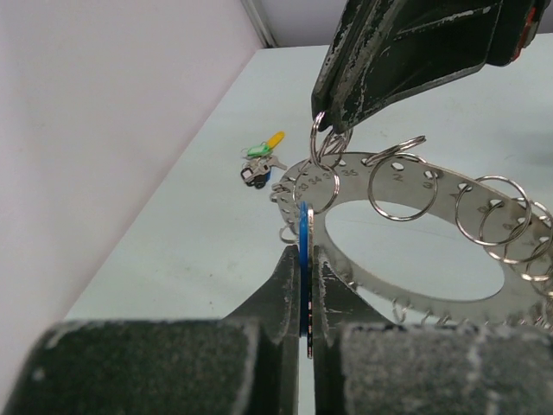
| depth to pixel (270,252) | 22.7 inches |
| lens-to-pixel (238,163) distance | 28.8 inches |
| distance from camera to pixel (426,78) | 5.7 inches |
